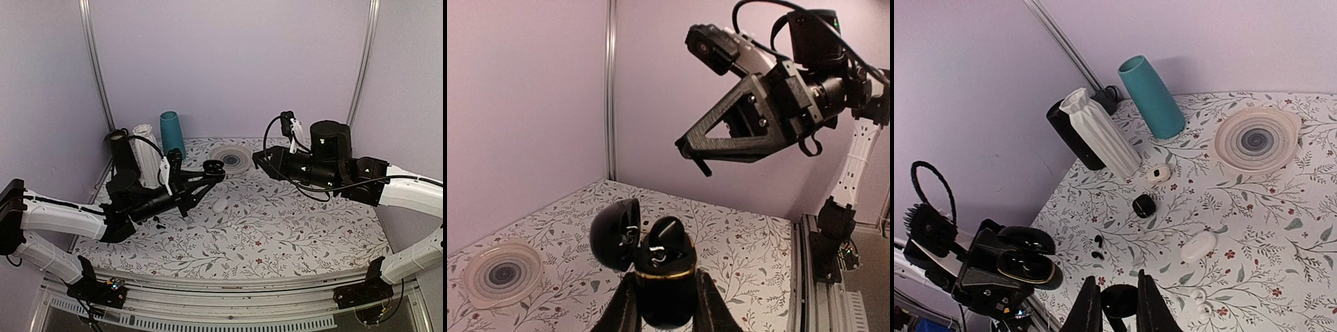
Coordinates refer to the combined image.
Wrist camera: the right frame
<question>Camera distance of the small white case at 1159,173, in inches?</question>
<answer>Around 20.5 inches</answer>
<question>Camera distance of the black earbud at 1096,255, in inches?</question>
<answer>Around 19.0 inches</answer>
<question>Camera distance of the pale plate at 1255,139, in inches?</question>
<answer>Around 17.3 inches</answer>
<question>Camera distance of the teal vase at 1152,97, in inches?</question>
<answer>Around 20.5 inches</answer>
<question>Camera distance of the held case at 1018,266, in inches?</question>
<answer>Around 6.3 inches</answer>
